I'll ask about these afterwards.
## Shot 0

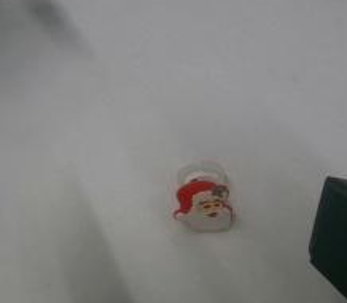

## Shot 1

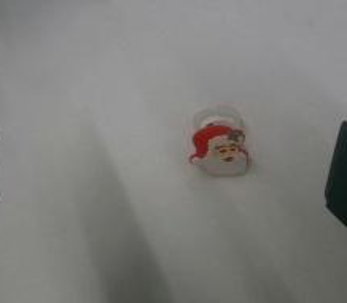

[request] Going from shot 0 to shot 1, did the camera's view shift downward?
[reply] Yes
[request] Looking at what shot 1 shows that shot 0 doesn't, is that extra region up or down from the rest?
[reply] Down
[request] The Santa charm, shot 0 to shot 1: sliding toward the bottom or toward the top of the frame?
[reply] Toward the top
